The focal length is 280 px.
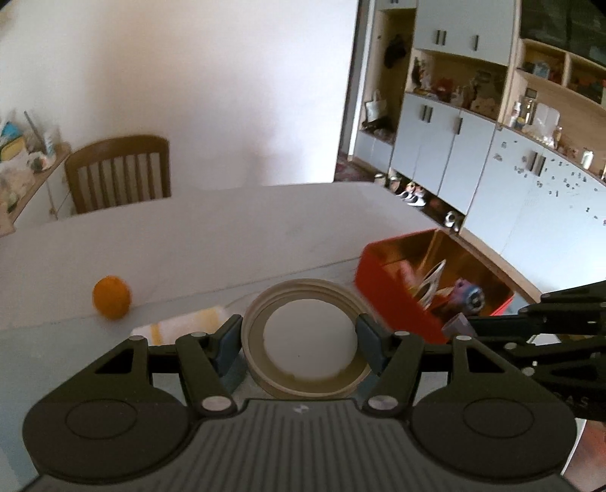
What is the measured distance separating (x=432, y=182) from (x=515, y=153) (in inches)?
33.43

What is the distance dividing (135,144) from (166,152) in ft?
0.45

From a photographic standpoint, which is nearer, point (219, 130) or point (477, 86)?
point (219, 130)

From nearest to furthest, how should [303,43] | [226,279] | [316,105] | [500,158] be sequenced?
[226,279], [303,43], [316,105], [500,158]

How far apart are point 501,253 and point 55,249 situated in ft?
7.83

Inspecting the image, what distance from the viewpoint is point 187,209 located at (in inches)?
20.92

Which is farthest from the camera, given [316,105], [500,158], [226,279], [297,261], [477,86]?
[477,86]

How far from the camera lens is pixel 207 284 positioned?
378 mm

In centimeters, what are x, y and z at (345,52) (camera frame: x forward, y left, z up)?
(108.9, -21.4, 94.6)

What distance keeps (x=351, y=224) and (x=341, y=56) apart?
1.03 m

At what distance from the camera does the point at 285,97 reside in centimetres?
113.0

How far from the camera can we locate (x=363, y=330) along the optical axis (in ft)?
0.45

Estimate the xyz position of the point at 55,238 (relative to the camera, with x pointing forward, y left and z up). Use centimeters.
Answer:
(41.1, 48.9, 2.8)

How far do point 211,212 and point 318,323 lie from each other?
43.2 cm

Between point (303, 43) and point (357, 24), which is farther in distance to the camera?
point (357, 24)

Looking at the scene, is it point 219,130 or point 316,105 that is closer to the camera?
point 219,130

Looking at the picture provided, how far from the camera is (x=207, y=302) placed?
0.35 metres

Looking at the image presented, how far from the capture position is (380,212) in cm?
59.9

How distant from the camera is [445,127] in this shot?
193.5 cm

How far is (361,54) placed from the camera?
2.44 m

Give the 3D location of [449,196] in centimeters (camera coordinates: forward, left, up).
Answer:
(209.6, -123.2, 46.7)

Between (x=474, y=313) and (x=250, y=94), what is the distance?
113.7cm

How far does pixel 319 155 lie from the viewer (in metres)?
1.39
